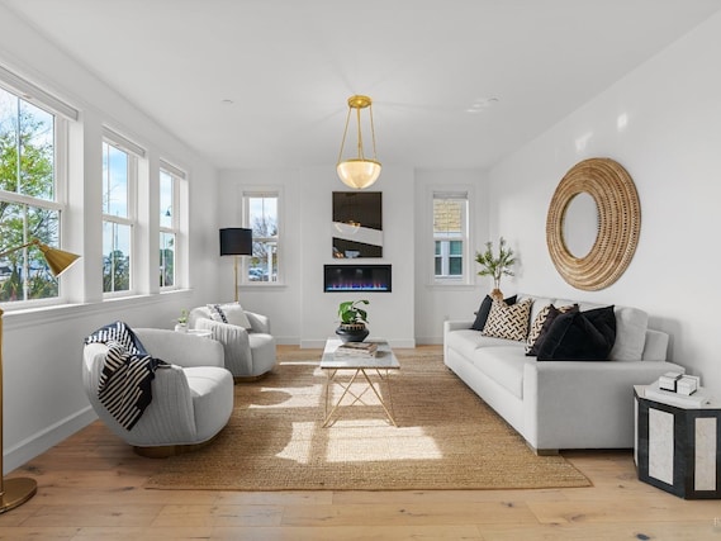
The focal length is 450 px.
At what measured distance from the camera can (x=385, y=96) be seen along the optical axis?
3952 millimetres

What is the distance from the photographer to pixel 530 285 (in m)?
5.46

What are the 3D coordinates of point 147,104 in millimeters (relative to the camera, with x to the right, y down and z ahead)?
(-1943, -1514, 4113)

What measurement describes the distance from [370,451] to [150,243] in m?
3.07

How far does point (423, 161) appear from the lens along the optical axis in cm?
638

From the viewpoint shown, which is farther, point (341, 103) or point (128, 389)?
point (341, 103)

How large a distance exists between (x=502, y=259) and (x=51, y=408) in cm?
510

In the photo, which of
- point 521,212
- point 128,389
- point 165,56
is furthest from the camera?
point 521,212

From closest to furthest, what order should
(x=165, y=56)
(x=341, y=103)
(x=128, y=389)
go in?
(x=128, y=389)
(x=165, y=56)
(x=341, y=103)

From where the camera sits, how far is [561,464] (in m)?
2.70

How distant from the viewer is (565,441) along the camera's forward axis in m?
2.83

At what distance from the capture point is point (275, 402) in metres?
3.89

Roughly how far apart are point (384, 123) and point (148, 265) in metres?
2.78

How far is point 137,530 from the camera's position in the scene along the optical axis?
200cm

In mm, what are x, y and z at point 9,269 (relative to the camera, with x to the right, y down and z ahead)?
(-2197, -8, 2806)

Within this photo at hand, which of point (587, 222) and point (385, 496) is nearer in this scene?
point (385, 496)

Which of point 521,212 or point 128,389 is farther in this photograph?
point 521,212

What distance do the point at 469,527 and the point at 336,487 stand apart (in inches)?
28.1

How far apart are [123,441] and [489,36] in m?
3.61

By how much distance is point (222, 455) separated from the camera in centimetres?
279

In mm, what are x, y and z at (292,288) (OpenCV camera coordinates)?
(-1030, 267, 6814)

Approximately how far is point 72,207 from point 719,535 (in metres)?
4.24

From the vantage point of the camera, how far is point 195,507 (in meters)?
2.20
